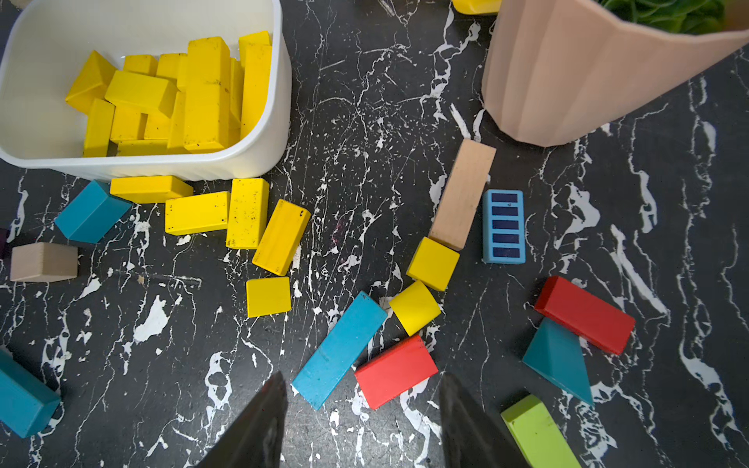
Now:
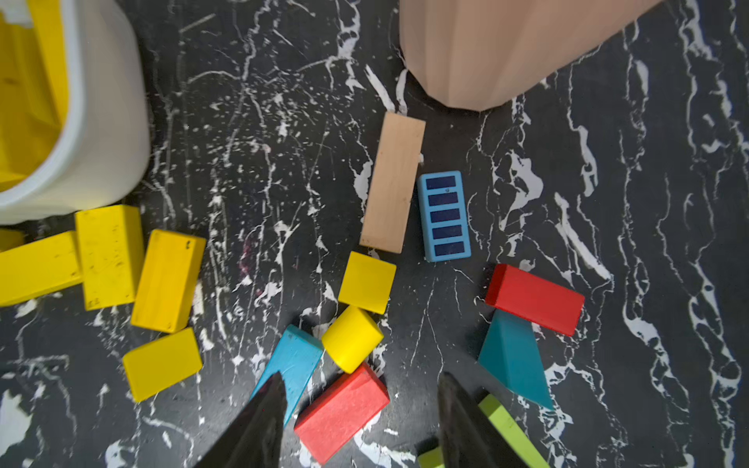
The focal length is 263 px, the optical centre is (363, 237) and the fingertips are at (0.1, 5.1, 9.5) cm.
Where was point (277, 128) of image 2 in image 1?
[376, 141]
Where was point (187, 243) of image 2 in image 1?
[301, 212]
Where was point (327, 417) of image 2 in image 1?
[381, 373]
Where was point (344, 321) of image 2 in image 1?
[410, 292]
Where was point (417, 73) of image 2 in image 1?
[493, 113]
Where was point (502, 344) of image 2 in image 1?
[548, 349]
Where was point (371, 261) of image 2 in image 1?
[439, 246]
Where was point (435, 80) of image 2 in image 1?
[508, 118]
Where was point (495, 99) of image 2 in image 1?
[558, 138]
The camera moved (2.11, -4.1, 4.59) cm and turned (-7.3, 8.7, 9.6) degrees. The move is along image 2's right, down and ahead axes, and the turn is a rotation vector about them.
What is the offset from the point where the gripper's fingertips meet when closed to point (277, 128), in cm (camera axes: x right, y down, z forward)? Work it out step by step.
Same point in image 1: (376, 141)
Lens distortion: small
Without the rotation = (376, 141) rotated by (7.3, -8.7, -9.6) degrees = (315, 103)
Parallax in x = 315 - 277 = 38 px
Pixels from centre = 315 - 363 = -48 px
Depth = (focal length * move right - pixels from centre * move ahead) / parallax = (263 * 2.11 - (-48) * 4.59) / 38 = (554.93 - (-220.32)) / 38 = 775.25 / 38 = 20.4 cm
Right of the camera: about -6.7 cm
Down from the camera: about -7.9 cm
Offset = (right, down, depth) - fingertips = (-6.7, -7.9, 20.4) - (0.1, 5.1, 9.5) = (-6.8, -13.0, 10.9) cm
If I closed now, would that point be between the fingertips? no
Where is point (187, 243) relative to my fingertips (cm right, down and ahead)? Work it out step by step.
Same point in image 1: (301, 212)
Lens distortion: small
Without the rotation = (301, 212) rotated by (7.3, -8.7, -9.6) degrees = (249, 191)
Parallax in x = 249 - 187 = 62 px
Pixels from centre = 249 - 363 = -114 px
Depth = (focal length * move right - pixels from centre * move ahead) / parallax = (263 * 2.11 - (-114) * 4.59) / 62 = (554.93 - (-523.26)) / 62 = 1078.19 / 62 = 17.4 cm
Right of the camera = (x - centre x) * depth / focal length = (187 - 363) * 17.4 / 263 = -11.6 cm
Down from the camera = (y - centre y) * depth / focal length = (243 - 237) * 17.4 / 263 = 0.4 cm
Offset = (right, down, depth) - fingertips = (-11.6, 0.4, 17.4) - (0.1, 5.1, 9.5) = (-11.7, -4.7, 7.9) cm
If I closed now, would that point be between the fingertips? no
